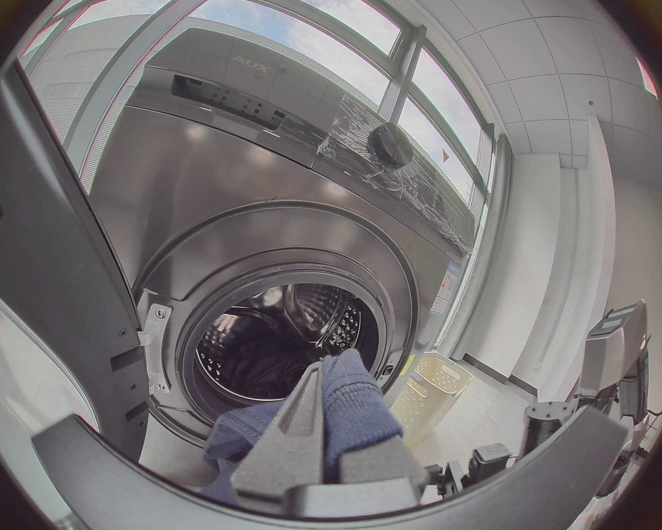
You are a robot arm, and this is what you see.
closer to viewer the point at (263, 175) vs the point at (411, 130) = The point at (263, 175).
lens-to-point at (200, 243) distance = 154 millimeters.
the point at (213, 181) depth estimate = 142 millimeters.
